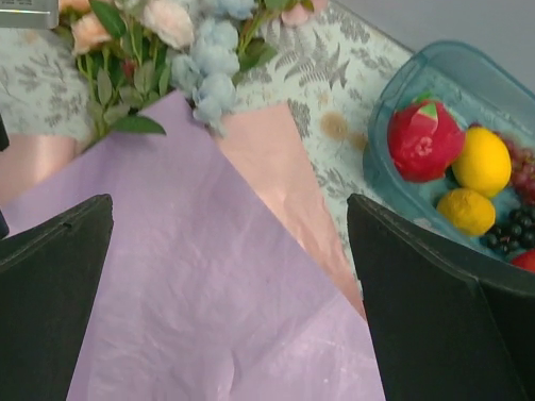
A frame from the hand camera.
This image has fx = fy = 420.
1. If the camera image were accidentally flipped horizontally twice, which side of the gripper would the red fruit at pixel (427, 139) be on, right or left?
right
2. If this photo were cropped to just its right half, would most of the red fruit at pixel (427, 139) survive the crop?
yes
